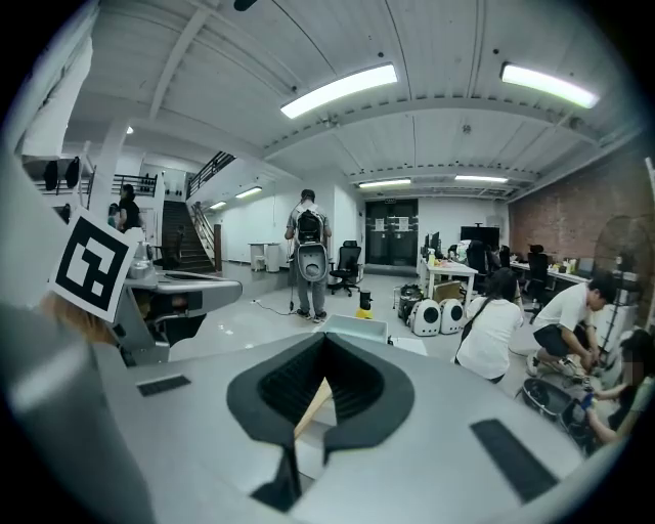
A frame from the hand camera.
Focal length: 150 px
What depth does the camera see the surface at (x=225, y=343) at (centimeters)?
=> I'd estimate 135.9 centimeters.
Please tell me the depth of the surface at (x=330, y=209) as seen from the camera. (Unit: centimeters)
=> It's roughly 325.5 centimeters from the lens.
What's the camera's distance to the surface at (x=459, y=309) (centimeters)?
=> Looks like 146.4 centimeters.
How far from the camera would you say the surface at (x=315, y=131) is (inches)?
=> That's 74.3 inches.
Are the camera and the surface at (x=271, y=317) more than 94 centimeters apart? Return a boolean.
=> True
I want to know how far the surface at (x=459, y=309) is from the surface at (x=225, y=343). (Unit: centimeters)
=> The distance is about 264.8 centimeters.
